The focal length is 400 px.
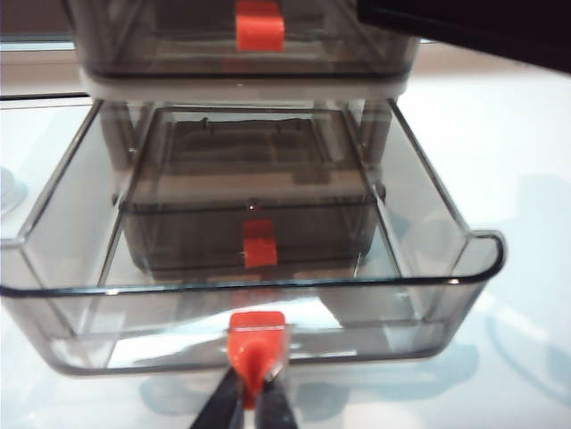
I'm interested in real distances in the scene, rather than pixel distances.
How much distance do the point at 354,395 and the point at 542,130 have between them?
0.321 meters

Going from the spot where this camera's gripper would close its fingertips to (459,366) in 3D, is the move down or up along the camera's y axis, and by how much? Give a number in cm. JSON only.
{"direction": "down", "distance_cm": 3.0}

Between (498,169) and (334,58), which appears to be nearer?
(334,58)

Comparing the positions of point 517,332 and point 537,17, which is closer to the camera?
point 537,17

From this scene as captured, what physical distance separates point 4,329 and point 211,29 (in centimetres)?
16.3

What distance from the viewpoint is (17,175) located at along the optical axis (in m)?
0.278

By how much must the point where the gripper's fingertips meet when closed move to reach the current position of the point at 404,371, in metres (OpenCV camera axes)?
(0.059, 0.031, 0.086)

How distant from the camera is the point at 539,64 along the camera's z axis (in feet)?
0.343

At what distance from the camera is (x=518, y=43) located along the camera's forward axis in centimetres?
10.6

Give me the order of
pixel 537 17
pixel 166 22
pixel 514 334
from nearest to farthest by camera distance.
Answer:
pixel 537 17, pixel 166 22, pixel 514 334

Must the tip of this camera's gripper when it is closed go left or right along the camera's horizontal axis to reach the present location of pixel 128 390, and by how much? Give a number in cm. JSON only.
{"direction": "left", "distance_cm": 5.9}

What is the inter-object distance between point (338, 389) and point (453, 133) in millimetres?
265

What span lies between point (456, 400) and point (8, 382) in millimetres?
187

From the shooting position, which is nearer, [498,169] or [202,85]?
[202,85]

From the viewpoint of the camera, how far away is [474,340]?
0.195 metres

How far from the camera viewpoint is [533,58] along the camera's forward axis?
0.343 ft

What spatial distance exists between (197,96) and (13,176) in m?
0.186

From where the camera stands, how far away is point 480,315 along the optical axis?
20.7cm

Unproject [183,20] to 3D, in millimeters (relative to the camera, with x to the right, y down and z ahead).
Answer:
(-38, -68, 142)

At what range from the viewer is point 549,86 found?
0.457m

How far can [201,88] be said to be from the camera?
0.156 metres

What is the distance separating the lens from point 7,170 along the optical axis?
0.266 meters

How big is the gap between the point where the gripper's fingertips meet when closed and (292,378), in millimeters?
88

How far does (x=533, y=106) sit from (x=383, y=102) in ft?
1.023

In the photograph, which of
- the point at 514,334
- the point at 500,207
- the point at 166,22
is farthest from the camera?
the point at 500,207

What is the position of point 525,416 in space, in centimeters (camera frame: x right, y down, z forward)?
(9.6, 8.3, 16.8)

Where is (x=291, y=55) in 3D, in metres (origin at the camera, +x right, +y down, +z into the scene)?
(-0.001, -0.061, 0.155)
